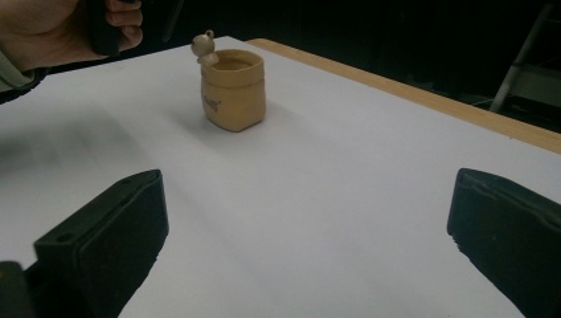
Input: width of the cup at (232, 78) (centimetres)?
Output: 7.4 cm
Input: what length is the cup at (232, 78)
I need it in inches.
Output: 4.2 in
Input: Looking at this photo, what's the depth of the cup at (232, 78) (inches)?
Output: 12.3 in
